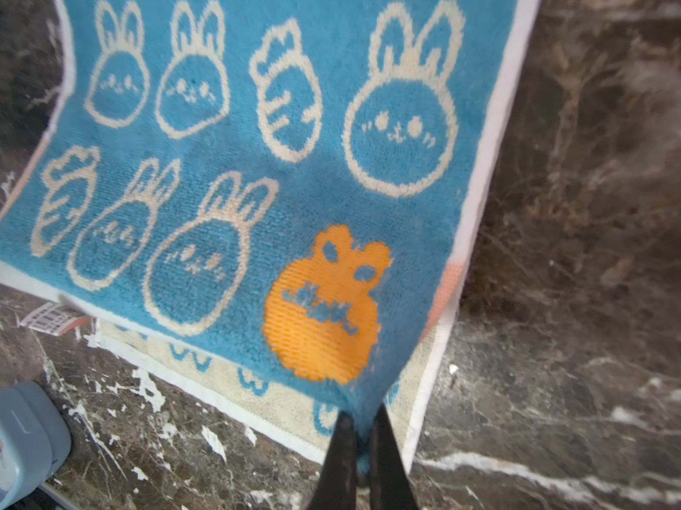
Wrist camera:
As for the surface at (224,307) and the surface at (180,384), the farther away is the surface at (180,384).
The camera sees the surface at (203,375) at a depth of 0.208 meters.
The surface at (123,181) appears at a camera distance of 0.158 meters.
